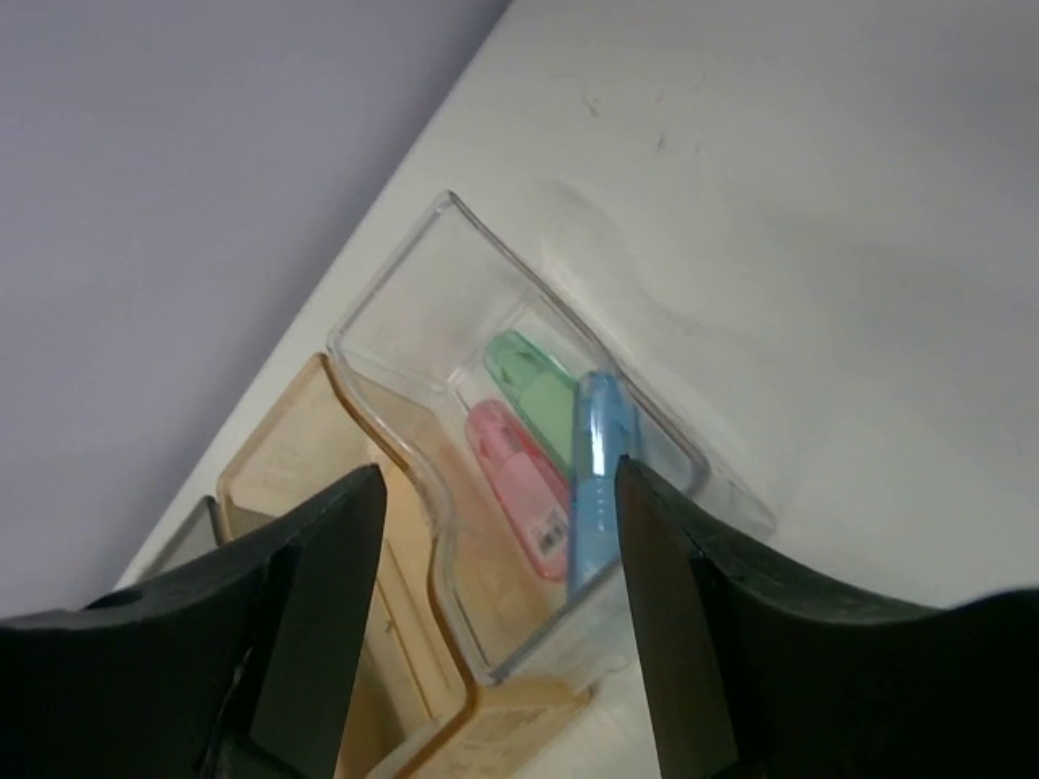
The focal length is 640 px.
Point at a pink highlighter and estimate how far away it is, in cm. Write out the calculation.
Position in the image: (531, 494)
Edge pixels: (498, 502), (558, 471)
Apparent size = √((558 - 498)² + (502 - 471)²) = 68 px
Actual size ≈ 2.6 cm
Distance from the camera = focal length · actual size / apparent size = 640 · 2.6 / 68 = 24.5 cm
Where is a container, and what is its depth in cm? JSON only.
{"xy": [484, 726], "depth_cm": 16.5}
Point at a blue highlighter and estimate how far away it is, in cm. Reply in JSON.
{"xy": [607, 437], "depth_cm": 20.1}
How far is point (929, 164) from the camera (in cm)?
20.1
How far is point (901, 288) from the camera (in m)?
0.193
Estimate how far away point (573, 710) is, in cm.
19.6
